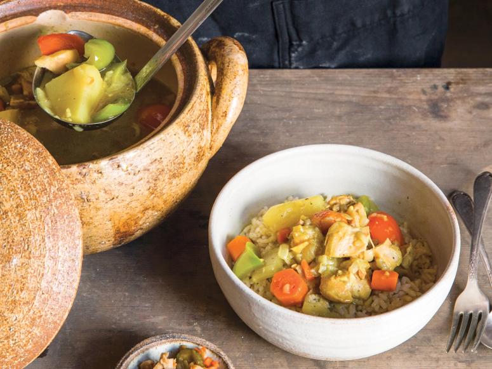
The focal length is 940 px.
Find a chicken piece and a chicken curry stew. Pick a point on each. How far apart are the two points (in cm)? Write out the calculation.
Chicken piece: at (347, 282), depth ~ 66.9 cm
Chicken curry stew: at (331, 258), depth ~ 68.3 cm
Difference across the image ~ 1.9 cm
Depth difference = 68.3 - 66.9 = 1.4 cm
Distance = sqrt(difference across the image**2 + depth difference**2) = sqrt(1.9**2 + 1.4**2) = 2.4 cm
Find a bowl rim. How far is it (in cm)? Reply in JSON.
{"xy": [345, 149], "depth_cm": 75.3}
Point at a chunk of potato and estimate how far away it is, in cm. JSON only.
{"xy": [292, 212], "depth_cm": 73.5}
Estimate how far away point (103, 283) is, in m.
0.75
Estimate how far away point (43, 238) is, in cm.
61.1
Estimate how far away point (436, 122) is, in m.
0.87
